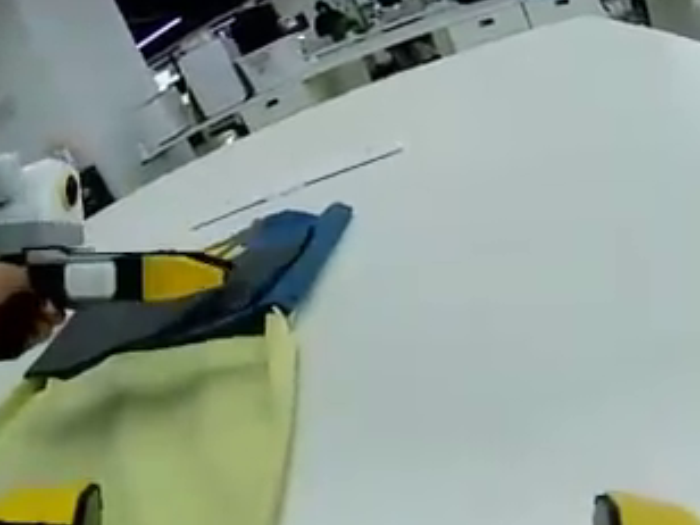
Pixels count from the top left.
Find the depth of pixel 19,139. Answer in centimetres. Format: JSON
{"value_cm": 251.3}
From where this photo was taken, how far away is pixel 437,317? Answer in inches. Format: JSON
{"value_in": 9.6}
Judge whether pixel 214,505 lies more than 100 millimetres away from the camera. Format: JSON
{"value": true}
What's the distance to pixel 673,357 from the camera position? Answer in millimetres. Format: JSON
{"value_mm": 154}
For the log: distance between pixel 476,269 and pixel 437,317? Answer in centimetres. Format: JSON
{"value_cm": 4.2}
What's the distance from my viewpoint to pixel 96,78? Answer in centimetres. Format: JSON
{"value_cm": 263.4}
